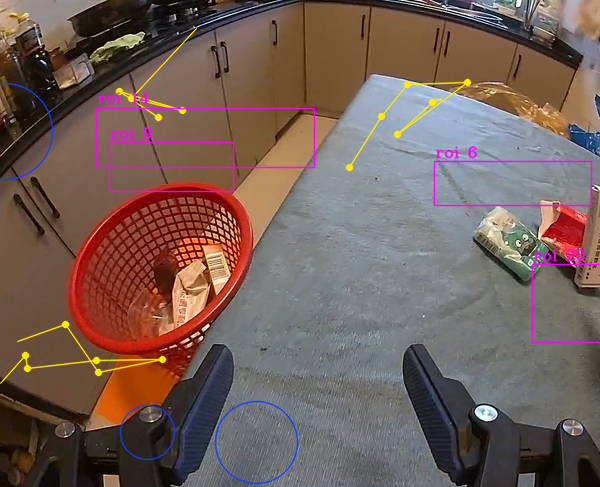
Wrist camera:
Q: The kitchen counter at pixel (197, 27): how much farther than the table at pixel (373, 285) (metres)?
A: about 0.535 metres
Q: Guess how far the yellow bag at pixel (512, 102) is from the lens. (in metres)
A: about 0.837 metres
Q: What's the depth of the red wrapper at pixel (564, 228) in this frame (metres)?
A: about 0.271 metres
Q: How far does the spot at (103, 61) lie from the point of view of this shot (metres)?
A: about 0.638 metres
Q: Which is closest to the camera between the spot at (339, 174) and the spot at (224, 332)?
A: the spot at (224, 332)
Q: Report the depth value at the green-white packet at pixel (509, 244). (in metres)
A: about 0.266 metres
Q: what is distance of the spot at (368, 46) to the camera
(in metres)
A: about 1.386 metres
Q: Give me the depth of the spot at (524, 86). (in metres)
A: about 1.144 metres
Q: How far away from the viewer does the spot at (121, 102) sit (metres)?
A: about 0.675 metres
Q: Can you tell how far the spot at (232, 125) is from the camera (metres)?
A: about 1.215 metres
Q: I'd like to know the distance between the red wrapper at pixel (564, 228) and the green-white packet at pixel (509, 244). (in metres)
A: about 0.096 metres
